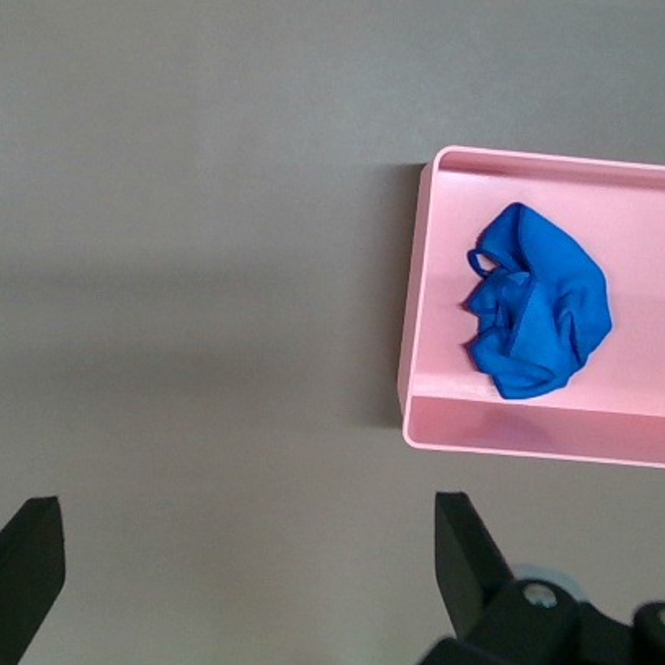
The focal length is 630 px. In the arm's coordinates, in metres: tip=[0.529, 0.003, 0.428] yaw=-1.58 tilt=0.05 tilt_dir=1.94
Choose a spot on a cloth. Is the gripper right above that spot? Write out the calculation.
Cloth: pixel (541, 305)
Spot straight below the gripper: (294, 278)
Gap right in the image ≈ 0.216 m
Gap up in the image ≈ -0.020 m
Image right, in the arm's axes = (cos(yaw), sin(yaw)) = (cos(-1.58), sin(-1.58)) = (-0.009, -1.000)
Image up, in the arm's axes = (-sin(yaw), cos(yaw)) = (1.000, -0.009)
Move = gap right * image right + gap up * image up = 0.216 * (-0.009, -1.000) + (-0.020) * (1.000, -0.009) = (-0.022, -0.216) m
Target = tip + move = (0.529, 0.003) + (-0.022, -0.216) = (0.507, -0.213) m
Distance to move = sqrt((-0.022)^2 + (-0.216)^2) = 0.217 m
Lined up (within 0.02 m)? 0.217 >= 0.02, so no
